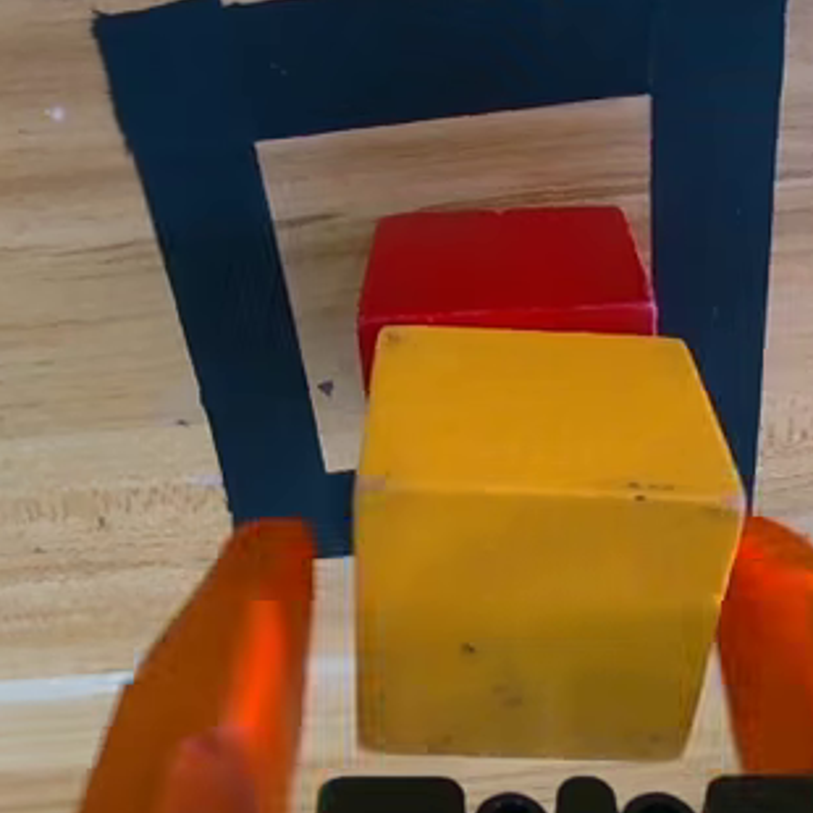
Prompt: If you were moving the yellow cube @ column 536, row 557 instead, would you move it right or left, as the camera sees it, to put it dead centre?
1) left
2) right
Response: 1

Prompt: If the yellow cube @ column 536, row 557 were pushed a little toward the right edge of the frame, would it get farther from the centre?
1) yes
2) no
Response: 1

